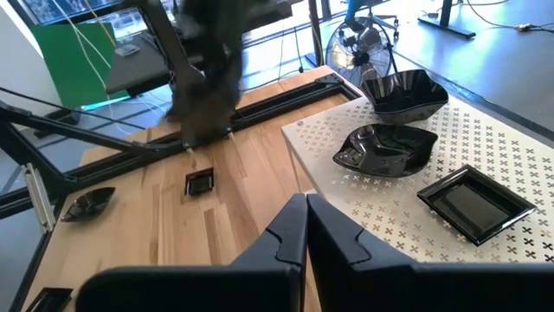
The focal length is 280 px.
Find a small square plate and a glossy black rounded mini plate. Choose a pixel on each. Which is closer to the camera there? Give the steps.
Small square plate: pixel (199, 185), depth ≈ 57.4 cm
Glossy black rounded mini plate: pixel (385, 150), depth ≈ 30.2 cm
Comparison: 30.2 < 57.4
Answer: glossy black rounded mini plate
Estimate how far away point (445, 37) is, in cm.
277.0
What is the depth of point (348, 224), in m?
0.079
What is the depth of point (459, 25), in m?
2.854
